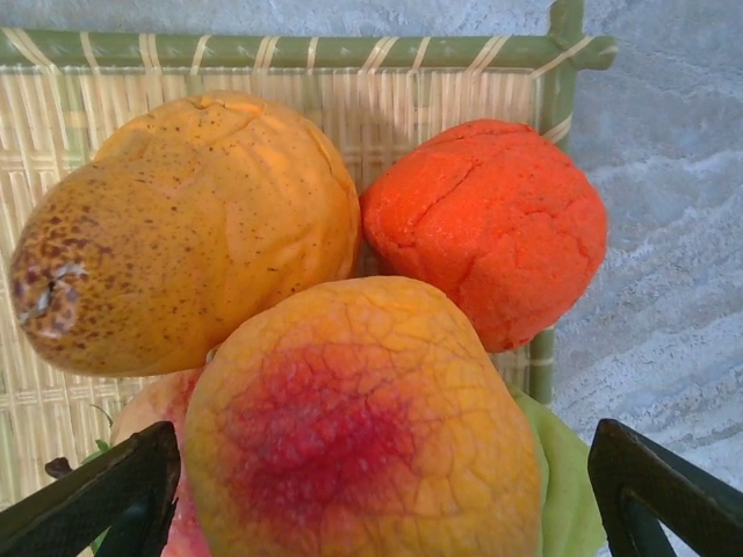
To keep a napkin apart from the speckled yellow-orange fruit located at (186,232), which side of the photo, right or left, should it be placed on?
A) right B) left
A
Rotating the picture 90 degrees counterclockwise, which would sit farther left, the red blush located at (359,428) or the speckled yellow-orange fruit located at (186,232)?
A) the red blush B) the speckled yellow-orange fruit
B
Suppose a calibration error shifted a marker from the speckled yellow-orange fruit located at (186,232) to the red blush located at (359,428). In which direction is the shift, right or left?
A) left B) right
B
